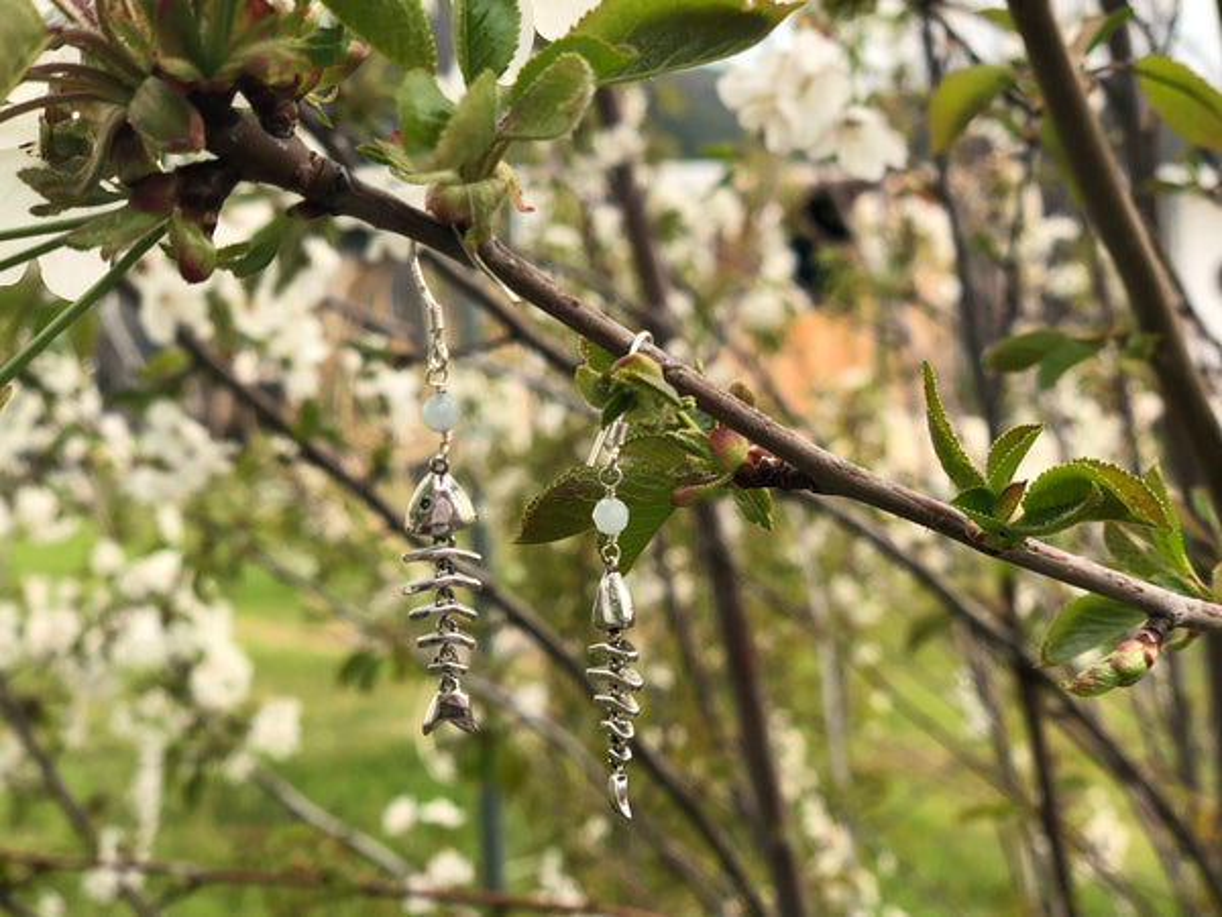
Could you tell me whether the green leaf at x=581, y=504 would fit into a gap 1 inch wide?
Yes.
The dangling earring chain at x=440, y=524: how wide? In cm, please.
Maybe 0.9 centimeters.
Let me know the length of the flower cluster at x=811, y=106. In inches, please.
It's about 2.2 inches long.
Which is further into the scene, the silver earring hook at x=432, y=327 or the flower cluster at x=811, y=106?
That would be the flower cluster.
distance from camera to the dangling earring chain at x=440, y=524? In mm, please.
The depth is 240 millimeters.
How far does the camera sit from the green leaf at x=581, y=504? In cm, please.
Depth: 24.4 centimeters.
